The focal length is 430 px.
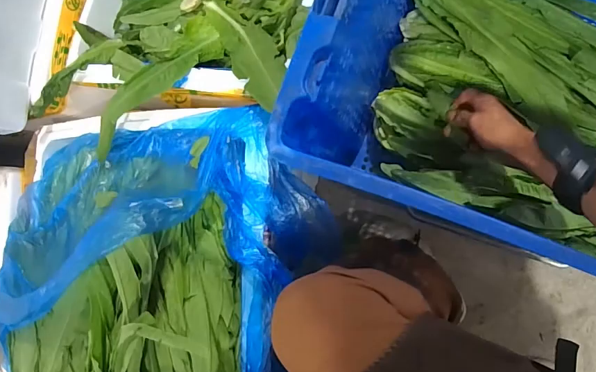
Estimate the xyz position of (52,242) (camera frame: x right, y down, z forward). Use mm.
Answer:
(-416, 83, 632)

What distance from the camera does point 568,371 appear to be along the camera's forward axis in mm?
321

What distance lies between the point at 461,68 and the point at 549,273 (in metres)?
0.428

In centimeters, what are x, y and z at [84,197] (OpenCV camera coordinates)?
(-32.3, 1.0, 58.9)

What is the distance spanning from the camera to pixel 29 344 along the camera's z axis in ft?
1.882

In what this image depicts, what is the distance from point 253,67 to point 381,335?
1.201 feet

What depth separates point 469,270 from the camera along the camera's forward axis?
2.420 ft

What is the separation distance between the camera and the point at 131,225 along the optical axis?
0.454 m

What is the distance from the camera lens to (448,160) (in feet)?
1.787

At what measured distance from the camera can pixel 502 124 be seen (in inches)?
16.75

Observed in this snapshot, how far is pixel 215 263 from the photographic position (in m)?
0.561

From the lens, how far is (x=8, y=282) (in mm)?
527

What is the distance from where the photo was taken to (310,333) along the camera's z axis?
34.9cm

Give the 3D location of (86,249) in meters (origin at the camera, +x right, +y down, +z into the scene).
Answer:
(-0.253, 0.070, 0.460)

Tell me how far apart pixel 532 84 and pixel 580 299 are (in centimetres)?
44.6
